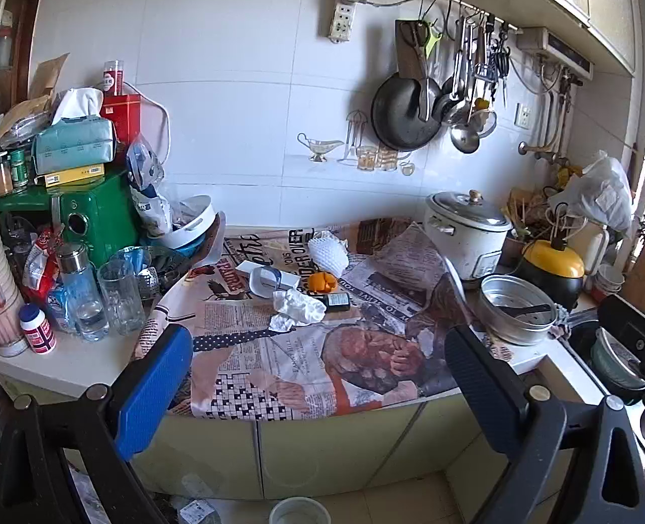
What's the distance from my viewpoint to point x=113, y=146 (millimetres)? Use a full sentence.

In camera coordinates, point x=113, y=146 has a depth of 515 mm.

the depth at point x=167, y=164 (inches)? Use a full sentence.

Point x=167, y=164 has a depth from the camera of 28.3 in.

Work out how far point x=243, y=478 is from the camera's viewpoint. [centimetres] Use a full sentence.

Point x=243, y=478 sits 62.7 cm from the camera.

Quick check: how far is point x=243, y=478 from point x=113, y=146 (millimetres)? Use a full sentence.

Point x=243, y=478 and point x=113, y=146 are 838 mm apart.

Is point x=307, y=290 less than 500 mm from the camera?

no

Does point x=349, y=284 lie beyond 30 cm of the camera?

yes

